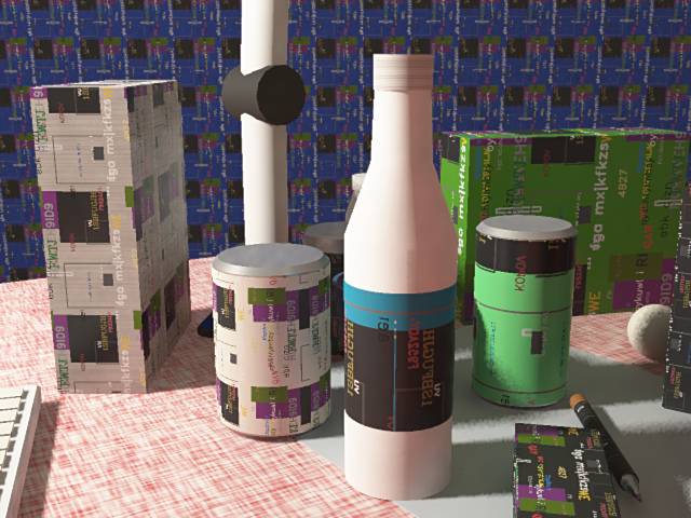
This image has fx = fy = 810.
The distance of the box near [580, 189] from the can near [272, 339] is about 0.358 m.
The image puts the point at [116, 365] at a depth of 0.568 m.
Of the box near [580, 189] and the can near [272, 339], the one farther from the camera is the box.
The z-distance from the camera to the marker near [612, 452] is 0.461 m.
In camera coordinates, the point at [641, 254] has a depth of 0.744 m.
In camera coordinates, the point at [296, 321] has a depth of 0.484 m.
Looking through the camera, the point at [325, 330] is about 0.505 m away.
